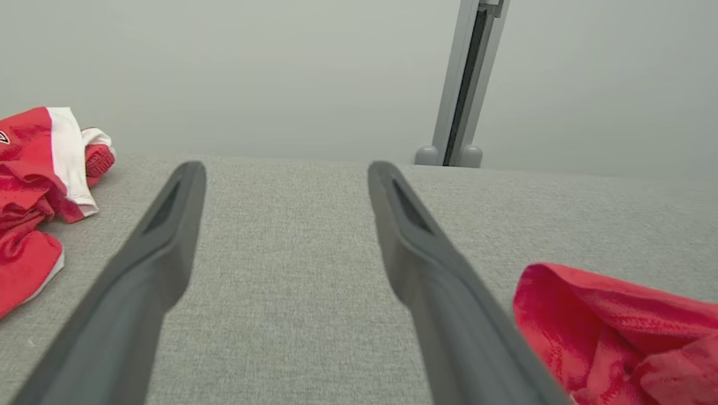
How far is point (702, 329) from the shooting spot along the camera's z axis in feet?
0.669

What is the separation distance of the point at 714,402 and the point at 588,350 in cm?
4.8

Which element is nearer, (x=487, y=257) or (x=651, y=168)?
(x=487, y=257)

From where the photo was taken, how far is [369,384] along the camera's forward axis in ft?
0.768

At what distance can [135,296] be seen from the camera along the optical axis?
69 mm

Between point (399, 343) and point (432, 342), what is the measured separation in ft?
0.626

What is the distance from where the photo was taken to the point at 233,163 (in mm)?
424

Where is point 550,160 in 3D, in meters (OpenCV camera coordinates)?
(0.356, -0.082, 0.852)

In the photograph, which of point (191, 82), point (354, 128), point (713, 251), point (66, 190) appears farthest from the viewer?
point (354, 128)

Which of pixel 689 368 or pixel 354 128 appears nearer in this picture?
pixel 689 368

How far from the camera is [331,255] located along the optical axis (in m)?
0.311

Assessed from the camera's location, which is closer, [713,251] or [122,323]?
[122,323]

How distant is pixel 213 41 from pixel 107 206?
1.309 ft

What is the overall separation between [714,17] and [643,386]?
2.619ft

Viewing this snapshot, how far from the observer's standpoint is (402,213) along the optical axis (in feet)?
0.294

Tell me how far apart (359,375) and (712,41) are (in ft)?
2.840

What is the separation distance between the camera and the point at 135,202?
1.126ft

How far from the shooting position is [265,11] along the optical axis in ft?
2.046

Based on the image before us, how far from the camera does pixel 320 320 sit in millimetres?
262

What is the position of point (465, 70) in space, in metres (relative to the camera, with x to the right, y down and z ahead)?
(0.186, -0.233, 0.759)

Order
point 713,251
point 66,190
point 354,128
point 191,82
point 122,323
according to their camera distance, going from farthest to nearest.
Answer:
point 354,128 > point 191,82 > point 713,251 > point 66,190 > point 122,323

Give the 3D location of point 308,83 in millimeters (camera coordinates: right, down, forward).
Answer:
(-83, -199, 696)

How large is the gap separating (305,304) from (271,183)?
0.508 feet
